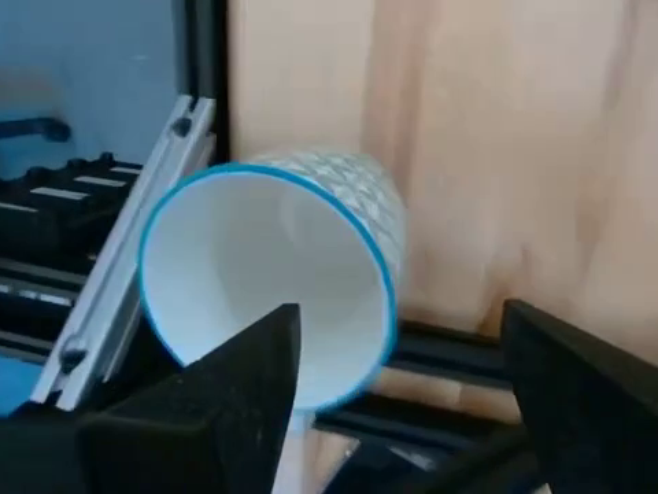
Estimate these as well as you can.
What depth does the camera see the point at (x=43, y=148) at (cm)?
~124.4 cm
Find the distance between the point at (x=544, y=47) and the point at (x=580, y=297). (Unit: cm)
~11.8 cm
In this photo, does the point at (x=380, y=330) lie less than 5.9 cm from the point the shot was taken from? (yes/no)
no
